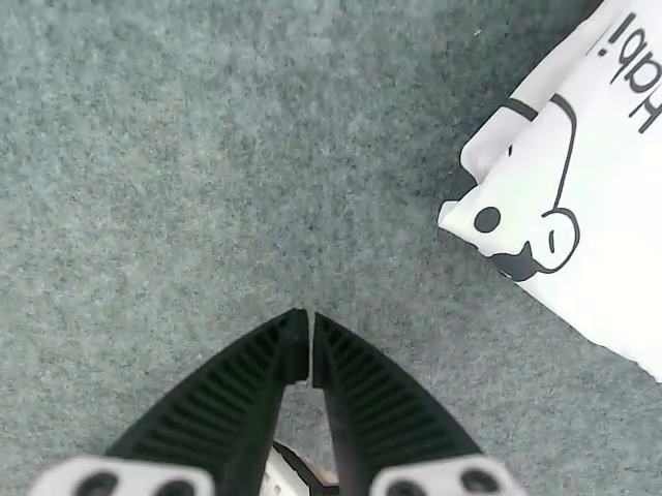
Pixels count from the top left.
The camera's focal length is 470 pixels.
### How far is the spot at pixel column 95, row 435 to the spot at pixel column 191, row 137 (centimeters)? Roughly is fine. Format: JSON
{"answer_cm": 18}

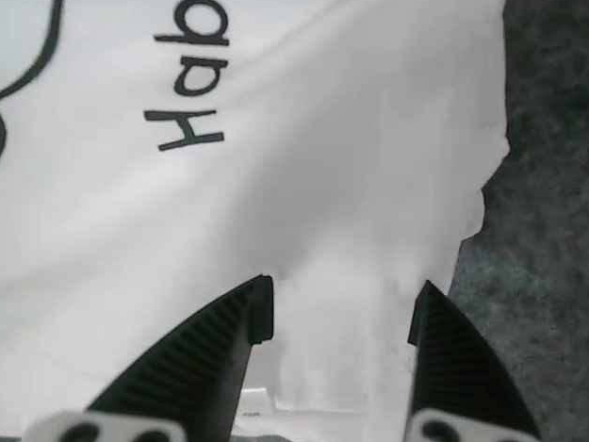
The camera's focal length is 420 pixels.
### How far is the spot at pixel column 508, row 198 to the spot at pixel column 69, row 48 (centimeters)? Roughly is fine. Format: JSON
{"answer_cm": 14}

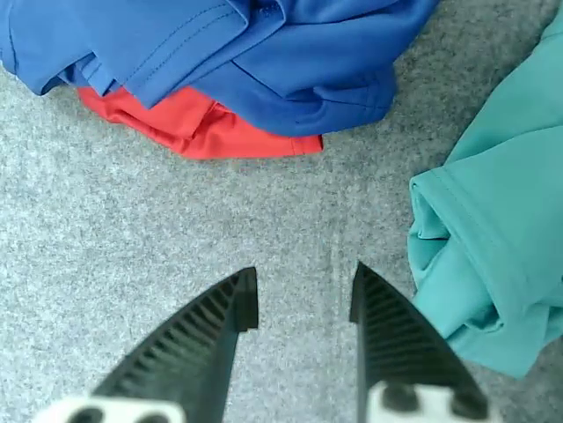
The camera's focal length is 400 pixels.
### How far is the spot at pixel column 47, row 181 to the spot at pixel column 478, row 106 (centimeters)? Roughly is fine. Format: JSON
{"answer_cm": 28}

